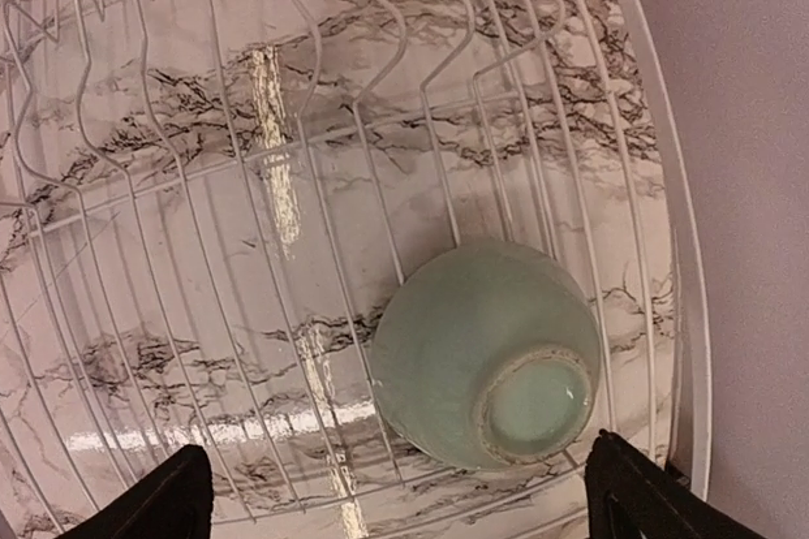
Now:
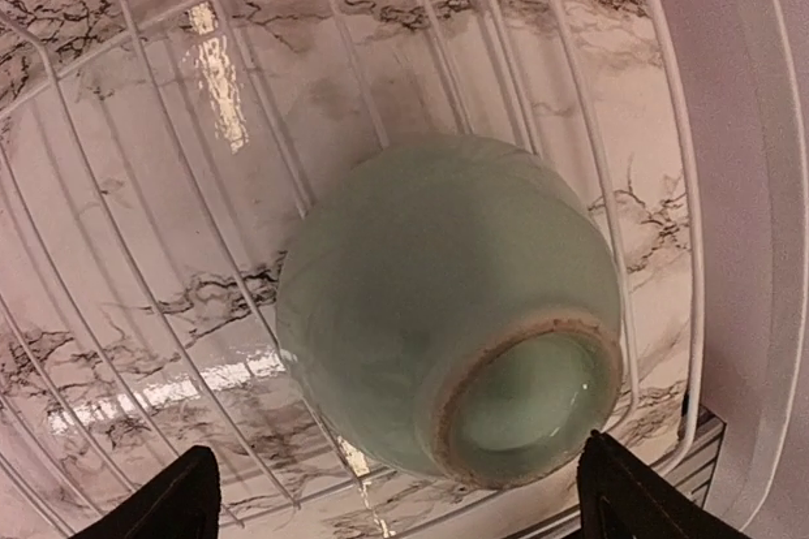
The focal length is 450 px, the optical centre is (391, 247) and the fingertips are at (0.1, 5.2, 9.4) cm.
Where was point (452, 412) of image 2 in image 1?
[490, 407]
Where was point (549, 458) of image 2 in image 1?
[546, 449]
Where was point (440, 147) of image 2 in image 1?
[492, 248]
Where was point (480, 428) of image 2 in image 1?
[506, 422]
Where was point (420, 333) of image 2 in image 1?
[474, 356]
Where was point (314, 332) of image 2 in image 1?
[406, 355]
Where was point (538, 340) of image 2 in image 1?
[542, 364]
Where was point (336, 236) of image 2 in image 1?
[424, 296]
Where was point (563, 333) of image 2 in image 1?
[557, 361]
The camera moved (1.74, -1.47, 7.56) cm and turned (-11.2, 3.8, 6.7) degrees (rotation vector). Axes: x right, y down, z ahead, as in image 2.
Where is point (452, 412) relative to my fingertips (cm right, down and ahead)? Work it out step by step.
Same point in image 1: (490, 407)
Lens distortion: small
Without the rotation = (490, 407) rotated by (11.2, -3.8, -6.7) degrees = (467, 302)
Disparity in y = 302 - 412 = -110 px
Pixels from centre = 302 - 247 = 55 px
Depth = (focal length * move down - pixels from centre * move ahead) / disparity = (450 * (-1.47) - 55 * 7.56) / (-110) = (-661.5 - 415.8) / (-110) = -1077.3 / (-110) = 9.8 cm
Right of the camera ≈ 1.4 cm
Down from the camera ≈ 3.8 cm
From the fingertips = (right, down, depth) - fingertips = (1.4, 3.8, 9.8) - (0.1, 5.2, 9.4) = (1.3, -1.4, 0.4) cm
Between the fingers? maybe
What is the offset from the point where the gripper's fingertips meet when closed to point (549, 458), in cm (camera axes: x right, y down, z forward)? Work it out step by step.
Same point in image 1: (546, 449)
Lens distortion: noticeable, but triangulation still works here
Without the rotation = (546, 449) rotated by (11.2, -3.8, -6.7) degrees = (521, 332)
Disparity in y = 332 - 458 = -126 px
Pixels from centre = 332 - 247 = 85 px
Depth = (focal length * move down - pixels from centre * move ahead) / disparity = (450 * (-1.47) - 85 * 7.56) / (-126) = (-661.5 - 642.6) / (-126) = -1304.1 / (-126) = 10.3 cm
Right of the camera ≈ 4.1 cm
Down from the camera ≈ 5.5 cm
From the fingertips = (right, down, depth) - fingertips = (4.1, 5.5, 10.3) - (0.1, 5.2, 9.4) = (4.0, 0.3, 0.9) cm
Between the fingers? maybe
